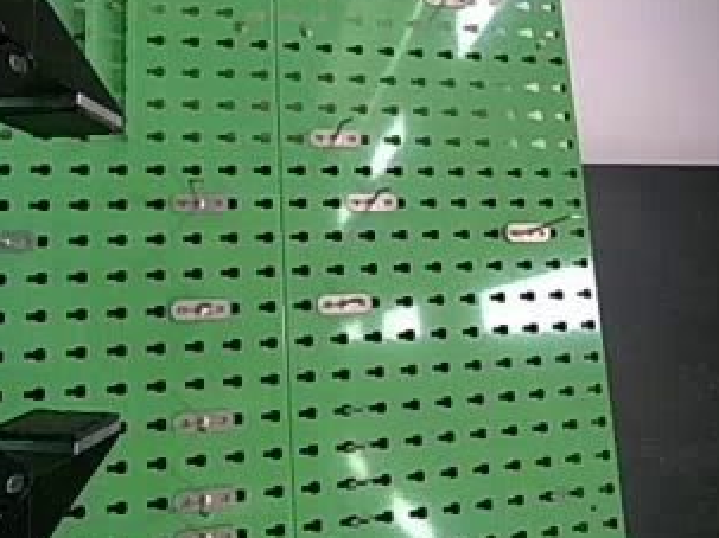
**Could you work out the distance between the spot at pixel (32, 266) and the spot at pixel (333, 524) (cm)?**
53.3 cm

**Could you work out the distance between the spot at pixel (122, 261) and the spot at pixel (684, 228) (cm)?**
123.6 cm

**Could you work out the distance between the spot at pixel (677, 340) and the spot at pixel (331, 477) (cm)?**
91.5 cm

**what depth is the spot at pixel (122, 261) at
(Unit: cm)**
68.3 cm

**The spot at pixel (565, 186) is how far from the camera (cm)?**
85.1 cm

**Determine whether the spot at pixel (677, 340) is positioned at a distance of less than 160 cm from the camera.**
yes

**Which is farther away in this picture, the spot at pixel (684, 228) or the spot at pixel (331, 477)?**
the spot at pixel (684, 228)

